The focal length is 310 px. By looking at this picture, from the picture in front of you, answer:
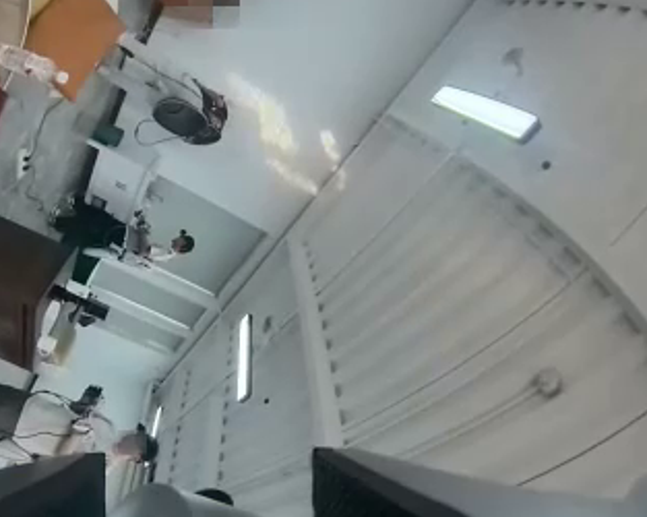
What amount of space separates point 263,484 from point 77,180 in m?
3.911

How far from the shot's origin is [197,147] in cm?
350.7

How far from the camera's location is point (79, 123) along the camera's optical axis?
2262mm

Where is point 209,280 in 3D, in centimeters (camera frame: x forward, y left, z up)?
(481.0, 181.1, -33.5)

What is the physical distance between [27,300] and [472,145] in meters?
3.233

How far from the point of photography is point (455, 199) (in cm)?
261.1

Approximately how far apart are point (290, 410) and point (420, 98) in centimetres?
355.0

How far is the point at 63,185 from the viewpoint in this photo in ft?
8.100

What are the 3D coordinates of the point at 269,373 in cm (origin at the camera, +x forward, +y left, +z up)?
(332.4, 55.4, -128.3)

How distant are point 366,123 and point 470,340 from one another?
9.361 feet

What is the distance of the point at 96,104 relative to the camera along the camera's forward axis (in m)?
2.447

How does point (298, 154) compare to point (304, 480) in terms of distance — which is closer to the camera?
point (304, 480)

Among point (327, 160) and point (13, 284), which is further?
point (327, 160)

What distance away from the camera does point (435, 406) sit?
1.855 m

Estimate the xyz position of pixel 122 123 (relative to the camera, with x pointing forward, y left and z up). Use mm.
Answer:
(3056, 2224, 1705)

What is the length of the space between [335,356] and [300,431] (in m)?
0.732

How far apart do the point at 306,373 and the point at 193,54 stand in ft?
11.619

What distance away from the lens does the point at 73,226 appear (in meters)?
2.926

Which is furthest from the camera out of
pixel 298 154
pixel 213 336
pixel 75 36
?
pixel 213 336

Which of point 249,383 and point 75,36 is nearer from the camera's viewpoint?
point 75,36

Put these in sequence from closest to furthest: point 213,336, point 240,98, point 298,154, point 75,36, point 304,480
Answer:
point 75,36, point 304,480, point 240,98, point 298,154, point 213,336

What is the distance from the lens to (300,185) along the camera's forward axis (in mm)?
4111

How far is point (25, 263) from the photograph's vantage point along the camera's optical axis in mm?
1099
